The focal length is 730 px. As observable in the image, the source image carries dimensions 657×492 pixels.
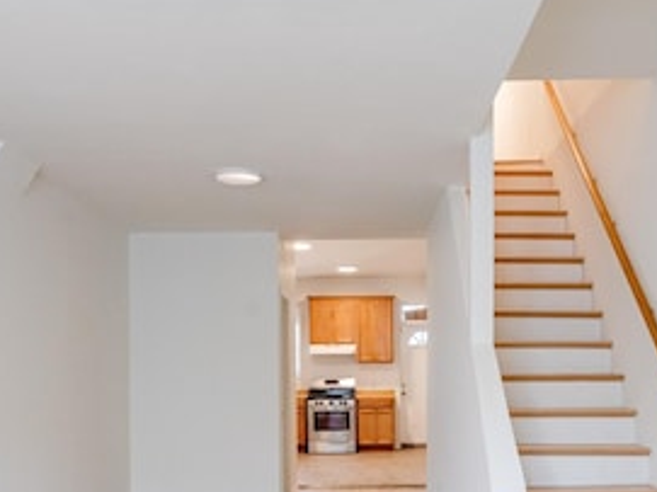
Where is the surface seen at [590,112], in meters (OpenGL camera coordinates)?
(1.60, 0.79, -4.60)

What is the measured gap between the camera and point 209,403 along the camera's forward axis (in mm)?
5482

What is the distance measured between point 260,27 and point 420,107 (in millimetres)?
903

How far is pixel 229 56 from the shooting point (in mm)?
2530

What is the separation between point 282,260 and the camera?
5971 mm

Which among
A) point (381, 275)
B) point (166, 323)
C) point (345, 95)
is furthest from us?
point (381, 275)

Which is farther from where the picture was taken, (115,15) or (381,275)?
(381,275)

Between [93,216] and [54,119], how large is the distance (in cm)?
174

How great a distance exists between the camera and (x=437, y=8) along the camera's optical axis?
2219 mm

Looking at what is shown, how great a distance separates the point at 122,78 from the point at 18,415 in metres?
1.89

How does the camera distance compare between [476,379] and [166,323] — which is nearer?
[476,379]

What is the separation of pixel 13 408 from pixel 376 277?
6.91 metres

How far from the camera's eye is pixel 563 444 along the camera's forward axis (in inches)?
142

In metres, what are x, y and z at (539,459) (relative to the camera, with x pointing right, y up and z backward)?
(1.03, -1.05, -3.45)

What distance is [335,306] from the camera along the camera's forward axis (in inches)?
401

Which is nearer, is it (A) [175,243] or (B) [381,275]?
(A) [175,243]

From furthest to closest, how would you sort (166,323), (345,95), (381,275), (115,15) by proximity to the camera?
(381,275), (166,323), (345,95), (115,15)

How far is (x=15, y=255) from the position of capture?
3710mm

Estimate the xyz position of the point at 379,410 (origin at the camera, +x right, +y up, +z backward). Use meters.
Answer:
(0.70, -2.27, -9.75)

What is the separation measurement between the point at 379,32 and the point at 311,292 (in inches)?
315

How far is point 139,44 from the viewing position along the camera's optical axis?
2444 mm

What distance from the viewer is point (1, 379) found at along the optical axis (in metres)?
3.47

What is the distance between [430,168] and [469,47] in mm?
1441
